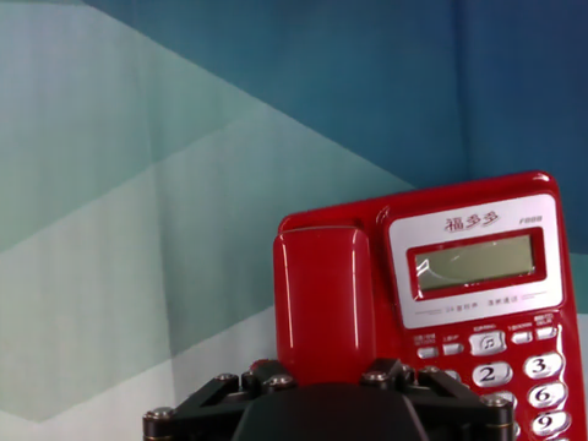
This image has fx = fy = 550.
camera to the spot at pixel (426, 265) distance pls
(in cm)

31.1 centimeters

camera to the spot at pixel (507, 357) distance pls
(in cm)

31.8 centimeters

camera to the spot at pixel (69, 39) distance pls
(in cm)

39.3 centimeters

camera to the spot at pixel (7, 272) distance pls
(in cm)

39.5 centimeters

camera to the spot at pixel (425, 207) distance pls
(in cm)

30.7 centimeters

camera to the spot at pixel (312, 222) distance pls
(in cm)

32.8 centimeters

